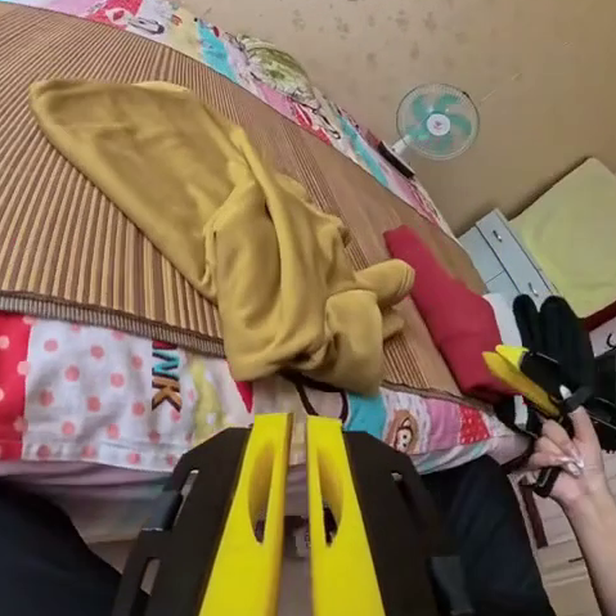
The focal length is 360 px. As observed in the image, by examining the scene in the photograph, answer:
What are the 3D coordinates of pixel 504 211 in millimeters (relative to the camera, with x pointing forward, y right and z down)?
(2777, 1574, -878)

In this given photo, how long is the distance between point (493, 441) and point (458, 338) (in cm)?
23.9

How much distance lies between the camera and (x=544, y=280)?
228.5cm

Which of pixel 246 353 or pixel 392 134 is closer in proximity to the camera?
pixel 246 353

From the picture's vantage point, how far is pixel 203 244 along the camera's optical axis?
0.372m

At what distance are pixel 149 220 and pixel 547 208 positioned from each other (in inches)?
120.92

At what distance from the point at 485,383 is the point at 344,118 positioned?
1593mm

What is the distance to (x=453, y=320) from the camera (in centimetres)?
71.7

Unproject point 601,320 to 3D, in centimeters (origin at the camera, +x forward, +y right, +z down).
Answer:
(233.3, 225.8, -7.7)

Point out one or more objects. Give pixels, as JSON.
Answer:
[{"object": "yellow long sleeve", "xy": [244, 226]}]

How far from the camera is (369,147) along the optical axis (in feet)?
5.700

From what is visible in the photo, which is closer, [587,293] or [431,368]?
[431,368]

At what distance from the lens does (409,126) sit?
1877 millimetres

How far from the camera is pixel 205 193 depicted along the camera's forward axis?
0.435 metres

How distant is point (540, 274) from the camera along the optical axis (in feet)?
7.597

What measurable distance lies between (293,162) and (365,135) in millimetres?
1285

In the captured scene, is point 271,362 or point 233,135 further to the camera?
point 233,135

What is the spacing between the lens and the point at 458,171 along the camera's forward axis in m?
2.427
